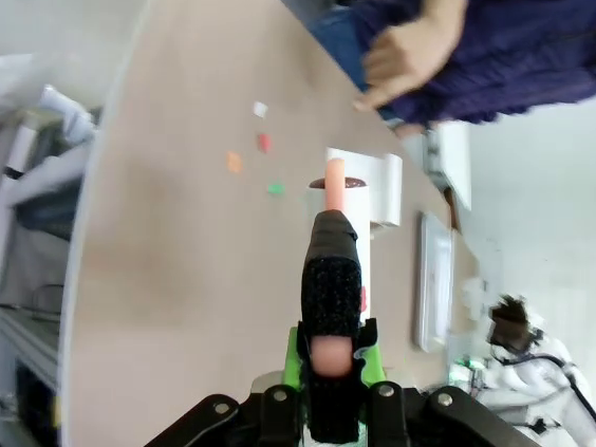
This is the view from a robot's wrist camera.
What's the camera depth reading for the spot at pixel (x=543, y=154), in cm? Depth: 307.2 centimetres.
What's the camera depth reading for the spot at pixel (x=335, y=382), in cm? Depth: 11.6 centimetres.
What's the camera depth reading for the spot at pixel (x=320, y=304), in cm? Depth: 11.3 centimetres.
What's the camera depth reading for the spot at pixel (x=417, y=279), in cm? Depth: 91.2 centimetres.
What's the camera depth reading for the spot at pixel (x=410, y=263), in cm? Depth: 86.9 centimetres.
What's the camera depth reading for the spot at pixel (x=587, y=439), in cm? Depth: 72.3 centimetres.
I'd like the distance from the camera to the spot at pixel (x=552, y=334). Answer in cm. Looks like 295.5 centimetres.
